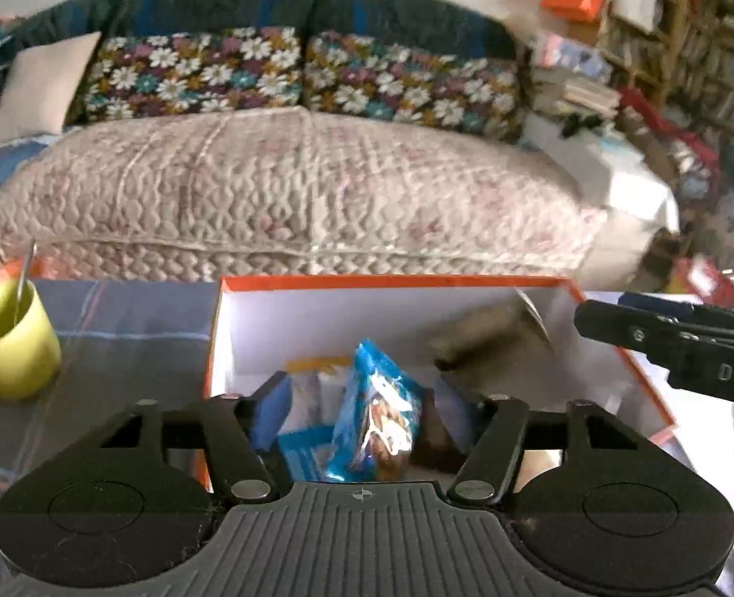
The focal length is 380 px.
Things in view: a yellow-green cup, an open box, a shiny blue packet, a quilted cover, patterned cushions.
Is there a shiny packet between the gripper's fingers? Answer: Yes, there is.
Going by depth from the camera, is pixel (78, 84) the nearer one relative to the white-lined orange cardboard box at (614, 358)? Answer: no
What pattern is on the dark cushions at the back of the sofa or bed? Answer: They have a floral pattern with white and coloured flowers.
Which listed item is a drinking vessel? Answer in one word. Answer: Cup
